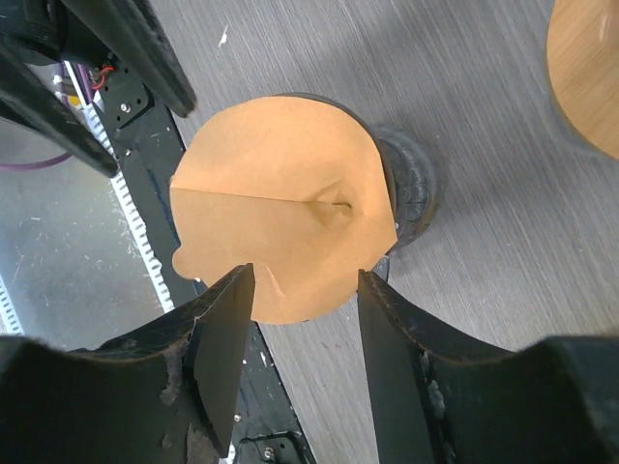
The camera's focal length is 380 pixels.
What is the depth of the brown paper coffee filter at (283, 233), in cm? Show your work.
Actual size ≈ 10.3 cm
Opposite edges: (277, 96), (287, 322)
Size in pixels = √((287 - 277)² + (322 - 96)²) = 226 px
Depth = focal length × actual size / size in pixels = 380 × 10.3 / 226 = 17.3 cm
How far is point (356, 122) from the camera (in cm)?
15.2
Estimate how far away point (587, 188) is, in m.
0.280
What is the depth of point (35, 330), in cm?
61.8
